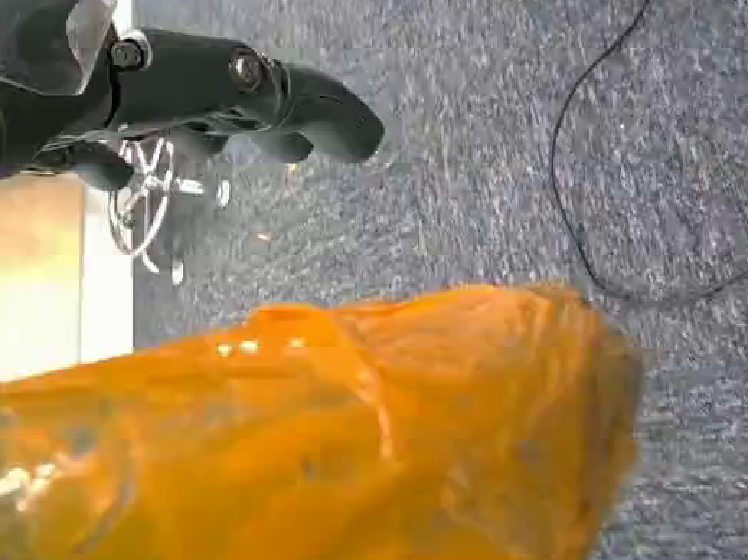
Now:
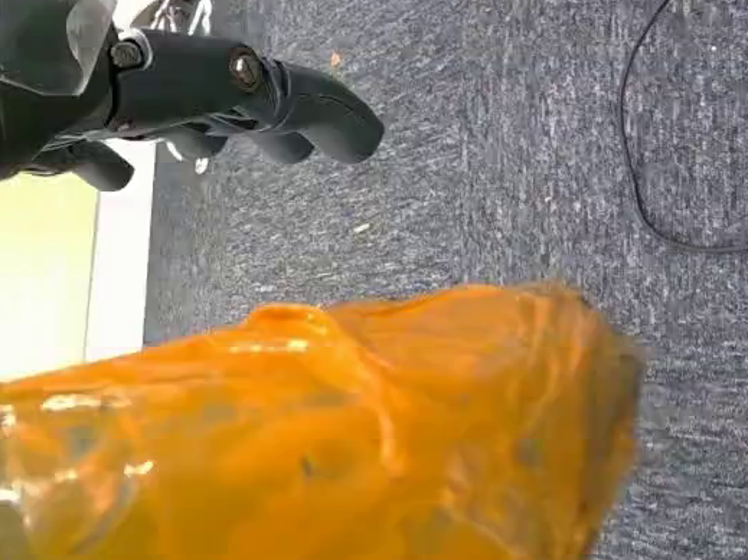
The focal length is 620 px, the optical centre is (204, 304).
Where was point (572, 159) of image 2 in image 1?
[520, 233]
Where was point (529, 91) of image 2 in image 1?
[471, 177]
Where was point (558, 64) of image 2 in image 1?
[492, 151]
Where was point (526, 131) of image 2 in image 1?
[474, 213]
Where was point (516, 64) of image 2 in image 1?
[455, 154]
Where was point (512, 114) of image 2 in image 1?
[459, 199]
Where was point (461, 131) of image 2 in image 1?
[416, 219]
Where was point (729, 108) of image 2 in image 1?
[647, 176]
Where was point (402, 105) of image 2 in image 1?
[358, 202]
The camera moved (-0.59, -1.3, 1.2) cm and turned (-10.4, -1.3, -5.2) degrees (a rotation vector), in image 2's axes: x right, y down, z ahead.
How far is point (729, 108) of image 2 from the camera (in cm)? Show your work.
Match in image 1: (647, 176)
Lens distortion: too large to triangulate
Estimated depth ≈ 44.0 cm
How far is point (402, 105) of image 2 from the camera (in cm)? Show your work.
Match in image 1: (358, 202)
Lens distortion: small
Without the rotation = (358, 202) rotated by (10.4, 1.3, 5.2) degrees = (395, 97)
Disparity in y = 97 − 105 = -8 px, too small to triangulate
Estimated depth ≈ 71.8 cm
